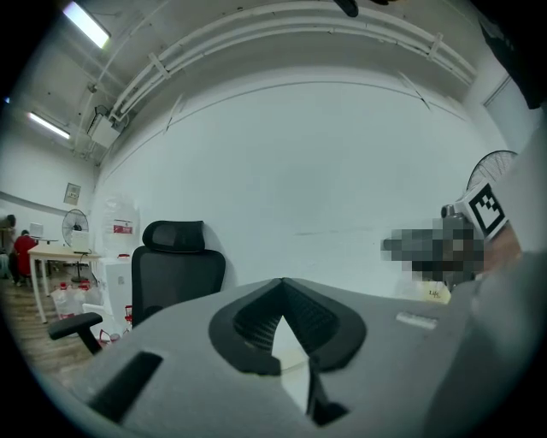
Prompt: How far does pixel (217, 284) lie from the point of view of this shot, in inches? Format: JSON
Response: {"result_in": 20.2}

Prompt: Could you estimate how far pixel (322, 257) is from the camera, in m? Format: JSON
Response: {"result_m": 0.507}

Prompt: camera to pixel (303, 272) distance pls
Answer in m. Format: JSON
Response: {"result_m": 0.512}

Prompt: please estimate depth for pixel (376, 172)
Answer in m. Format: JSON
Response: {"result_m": 0.514}

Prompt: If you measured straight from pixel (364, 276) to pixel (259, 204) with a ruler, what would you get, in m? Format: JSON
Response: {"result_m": 0.570}

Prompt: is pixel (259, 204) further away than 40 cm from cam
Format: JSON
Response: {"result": true}

